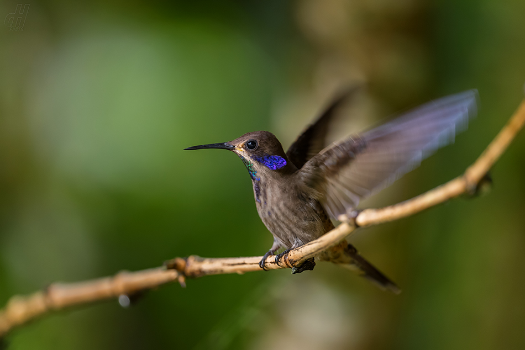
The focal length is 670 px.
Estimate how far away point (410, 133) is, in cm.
16.3
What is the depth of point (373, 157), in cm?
17.5
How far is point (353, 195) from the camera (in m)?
0.182
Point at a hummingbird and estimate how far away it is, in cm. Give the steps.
Pixel: (340, 171)
Opposite edges: (258, 209), (474, 110)
Span in the image = sqrt((474 - 258)**2 + (209 - 110)**2) = 238 px
Physical span ~ 6.6 cm
Distance from the camera = focal length * physical span / span in the image = 670 * 6.6 / 238 = 18.6 cm
